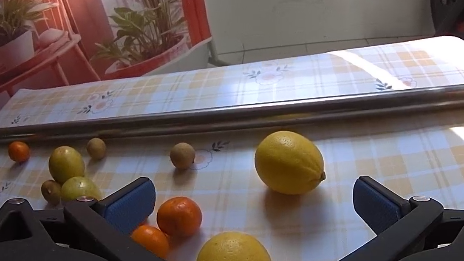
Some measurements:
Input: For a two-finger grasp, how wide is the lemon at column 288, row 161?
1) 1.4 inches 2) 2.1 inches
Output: 2) 2.1 inches
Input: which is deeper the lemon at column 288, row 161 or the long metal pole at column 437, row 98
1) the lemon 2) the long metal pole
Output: 2) the long metal pole
